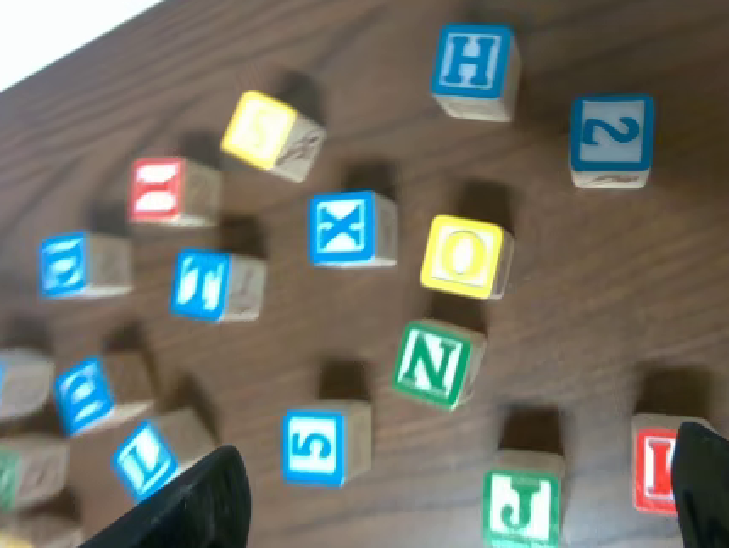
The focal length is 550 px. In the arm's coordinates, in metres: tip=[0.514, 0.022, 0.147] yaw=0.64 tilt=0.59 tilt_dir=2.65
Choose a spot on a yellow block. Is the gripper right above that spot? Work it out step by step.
Yellow block: at (263, 119)
Spot straight below the gripper: (544, 398)
Offset right in the image ≈ -0.123 m
Offset up in the image ≈ 0.128 m
Image right, in the arm's axes = (cos(yaw), sin(yaw)) = (cos(0.64), sin(0.64)) = (0.802, 0.597)
Image up, in the arm's axes = (-sin(yaw), cos(yaw)) = (-0.597, 0.802)
Move = offset right * image right + offset up * image up = -0.123 * (0.802, 0.597) + 0.128 * (-0.597, 0.802) = (-0.175, 0.029) m
Target = tip + move = (0.514, 0.022) + (-0.175, 0.029) = (0.339, 0.051) m
Distance to move = sqrt((-0.175)^2 + 0.029^2) = 0.177 m
Lined up (within 0.02 m)? 0.177 >= 0.02, so no
